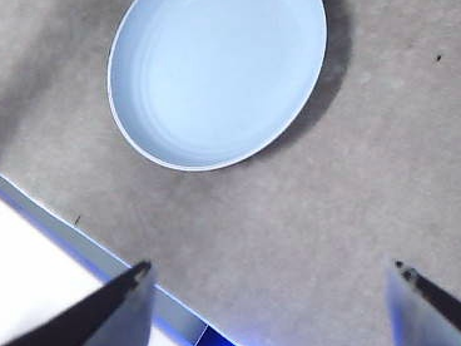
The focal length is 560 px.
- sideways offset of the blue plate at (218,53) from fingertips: 5.2 centimetres left
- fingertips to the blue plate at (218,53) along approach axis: 37.1 centimetres
